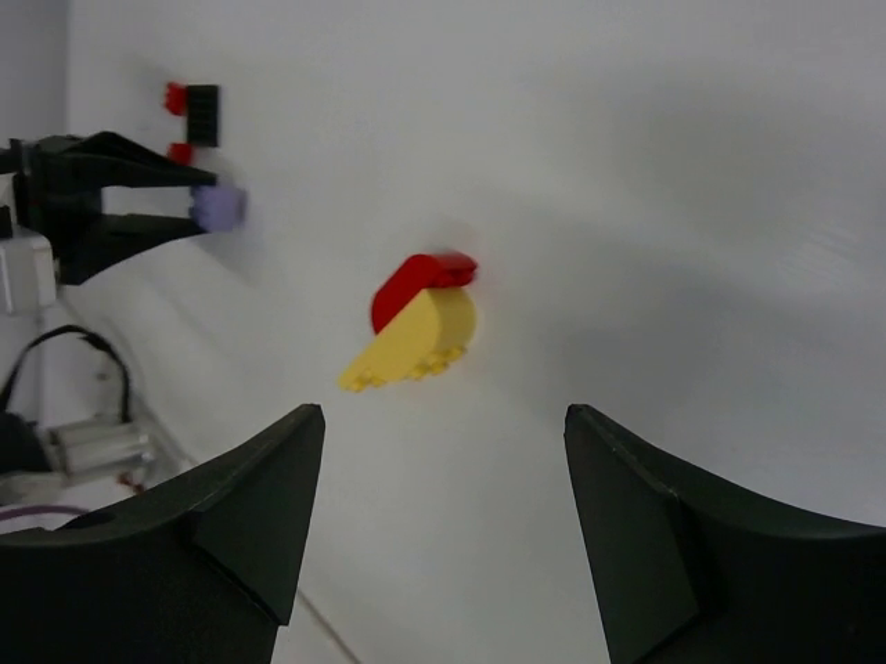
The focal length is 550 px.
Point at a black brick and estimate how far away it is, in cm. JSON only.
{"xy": [202, 114], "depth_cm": 44.1}
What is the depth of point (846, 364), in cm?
19.7
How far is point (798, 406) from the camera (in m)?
0.208
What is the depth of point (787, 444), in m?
0.212
